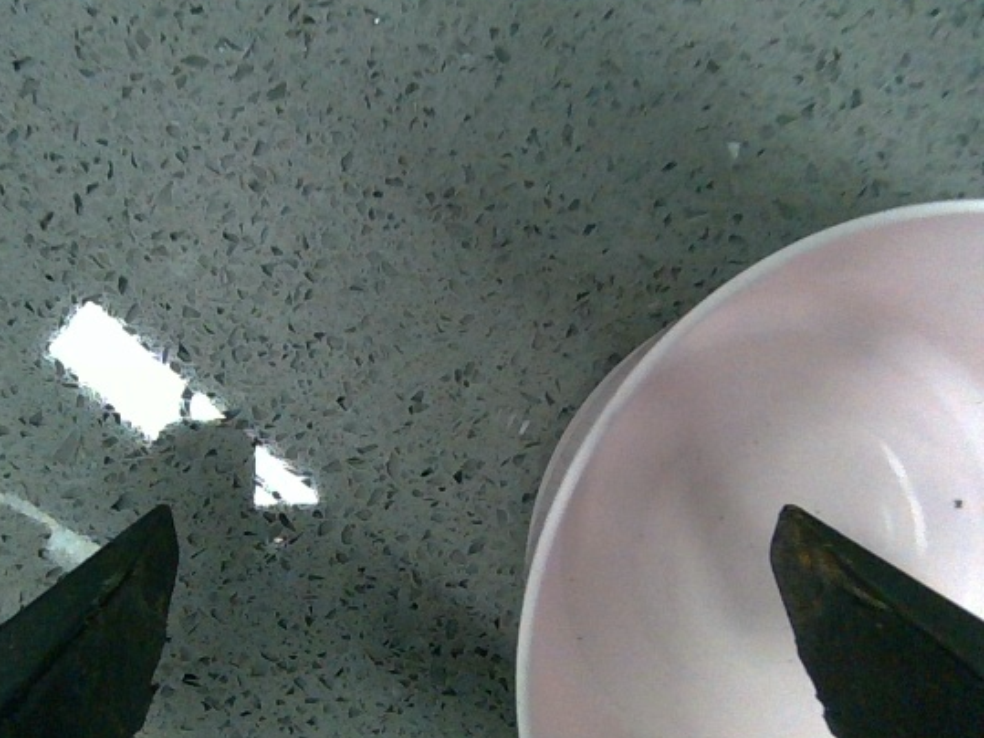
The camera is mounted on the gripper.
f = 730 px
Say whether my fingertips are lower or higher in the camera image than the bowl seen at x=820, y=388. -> Lower.
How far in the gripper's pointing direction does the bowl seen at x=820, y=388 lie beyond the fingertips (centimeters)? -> Approx. 3.6 centimeters.
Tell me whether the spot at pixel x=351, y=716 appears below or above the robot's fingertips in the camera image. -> Below.
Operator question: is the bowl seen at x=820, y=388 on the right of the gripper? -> yes
